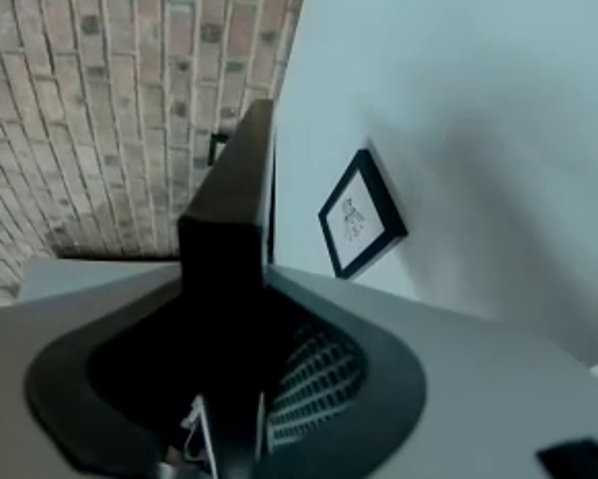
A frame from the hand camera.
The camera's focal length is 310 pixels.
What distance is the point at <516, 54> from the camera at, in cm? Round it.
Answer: approximately 16 cm
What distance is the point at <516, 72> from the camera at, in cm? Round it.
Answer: approximately 17 cm
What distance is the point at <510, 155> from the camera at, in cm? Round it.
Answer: approximately 19 cm
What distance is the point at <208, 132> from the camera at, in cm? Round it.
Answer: approximately 65 cm
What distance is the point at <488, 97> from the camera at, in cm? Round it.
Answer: approximately 20 cm
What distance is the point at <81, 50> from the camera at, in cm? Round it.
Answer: approximately 40 cm
